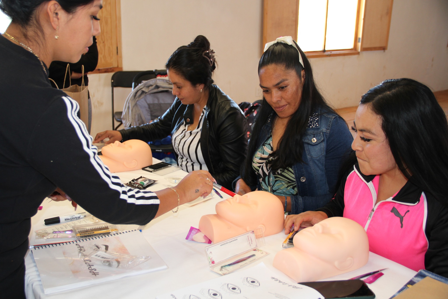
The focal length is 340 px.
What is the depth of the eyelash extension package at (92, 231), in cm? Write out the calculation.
Edge pixels: (74, 232), (115, 225)
Actual size ≈ 16.6 cm
Apparent size = √((115 − 74)² + (232 − 225)²) = 42 px
Depth = focal length × actual size ÷ apparent size = 340 × 16.6 ÷ 42 = 134.4 cm
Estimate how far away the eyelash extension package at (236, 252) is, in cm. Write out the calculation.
Edge pixels: (211, 269), (263, 250)
Actual size ≈ 18.8 cm
Apparent size = √((263 − 211)² + (269 − 250)²) = 55 px
Depth = focal length × actual size ÷ apparent size = 340 × 18.8 ÷ 55 = 116.2 cm
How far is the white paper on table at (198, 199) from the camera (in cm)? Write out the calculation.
Edge pixels: (185, 205), (212, 194)
Actual size ≈ 14.3 cm
Apparent size = √((212 − 185)² + (205 − 194)²) = 29 px
Depth = focal length × actual size ÷ apparent size = 340 × 14.3 ÷ 29 = 167.7 cm
